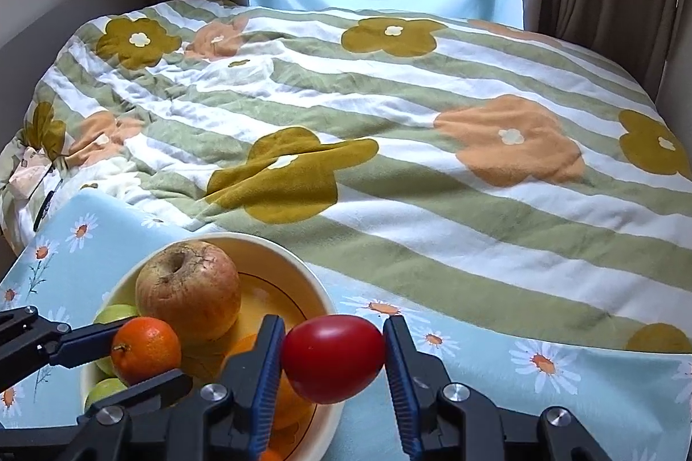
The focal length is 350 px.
If image x increased to the left instead, would the x of the small red oval tomato seen at 331,354 minus the x of the orange seen at 145,344 be negative or positive? Negative
Suppose the orange seen at 145,344 is centered in the frame; which way should the camera turn to center the small red oval tomato seen at 331,354 instead, right or left? Right
